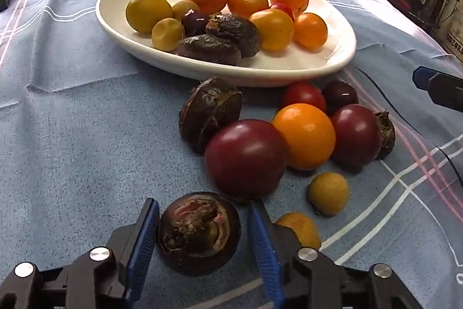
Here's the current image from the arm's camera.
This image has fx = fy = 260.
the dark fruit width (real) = 1.4 inches.
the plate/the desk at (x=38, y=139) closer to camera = The desk.
